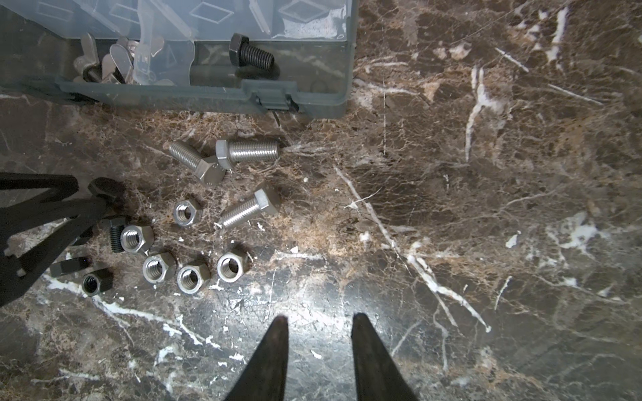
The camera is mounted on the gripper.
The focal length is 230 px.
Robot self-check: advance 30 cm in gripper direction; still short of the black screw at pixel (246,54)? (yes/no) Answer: No.
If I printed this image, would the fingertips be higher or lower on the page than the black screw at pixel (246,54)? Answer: In the image, the fingertips appear lower than the black screw at pixel (246,54).
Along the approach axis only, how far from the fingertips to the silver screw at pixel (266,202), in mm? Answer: Around 95 mm to go.
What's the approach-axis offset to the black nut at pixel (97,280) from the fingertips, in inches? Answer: Around 3.7 in forward.
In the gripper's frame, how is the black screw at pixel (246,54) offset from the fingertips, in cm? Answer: Move the gripper 6.3 cm left, 10.4 cm up and 15.4 cm forward.
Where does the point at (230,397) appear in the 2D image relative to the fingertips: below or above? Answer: In the 2D image, the point at (230,397) is below the fingertips.
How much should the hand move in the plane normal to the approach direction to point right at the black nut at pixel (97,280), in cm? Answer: To center the black nut at pixel (97,280) on the tool axis, the gripper moves 21.1 cm left and 7.1 cm down.
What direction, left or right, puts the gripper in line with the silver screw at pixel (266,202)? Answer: Left, no doubt.
